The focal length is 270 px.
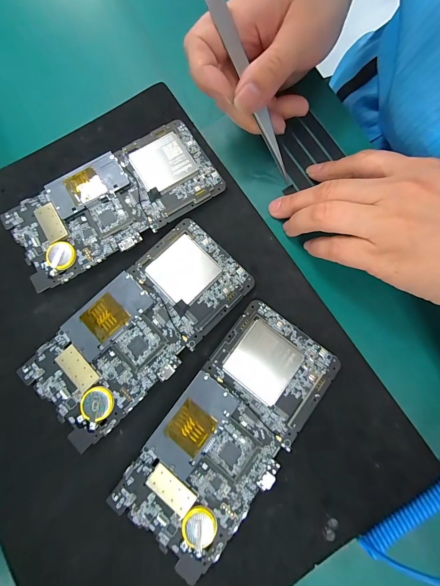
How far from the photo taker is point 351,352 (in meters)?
0.195

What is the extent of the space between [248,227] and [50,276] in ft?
0.485

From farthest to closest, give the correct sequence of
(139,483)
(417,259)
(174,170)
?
(174,170) → (139,483) → (417,259)

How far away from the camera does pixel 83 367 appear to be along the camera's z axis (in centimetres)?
18.3

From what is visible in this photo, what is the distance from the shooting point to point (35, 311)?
0.198m

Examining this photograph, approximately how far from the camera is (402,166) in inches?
6.12

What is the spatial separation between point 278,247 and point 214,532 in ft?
0.598

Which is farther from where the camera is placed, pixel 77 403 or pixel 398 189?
pixel 77 403

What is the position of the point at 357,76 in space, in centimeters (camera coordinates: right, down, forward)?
(14.1, -22.5, 26.6)

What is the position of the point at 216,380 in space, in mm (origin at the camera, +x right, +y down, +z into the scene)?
(-3, 56, 187)

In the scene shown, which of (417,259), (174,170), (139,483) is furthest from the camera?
(174,170)

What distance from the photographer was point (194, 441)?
18.1cm

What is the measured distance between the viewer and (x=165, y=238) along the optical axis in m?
0.201

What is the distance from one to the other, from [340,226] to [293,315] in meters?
0.069

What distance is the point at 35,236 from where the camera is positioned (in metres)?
0.196

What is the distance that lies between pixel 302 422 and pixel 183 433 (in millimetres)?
76

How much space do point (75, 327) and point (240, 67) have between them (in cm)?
20.4

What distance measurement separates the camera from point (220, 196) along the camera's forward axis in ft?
0.677

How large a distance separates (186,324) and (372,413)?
0.137 m

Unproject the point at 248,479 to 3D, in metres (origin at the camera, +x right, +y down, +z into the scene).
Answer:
(0.017, 0.113, 0.180)

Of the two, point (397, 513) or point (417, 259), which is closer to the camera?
point (417, 259)

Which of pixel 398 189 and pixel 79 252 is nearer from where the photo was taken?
pixel 398 189

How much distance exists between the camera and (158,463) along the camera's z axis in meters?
0.180
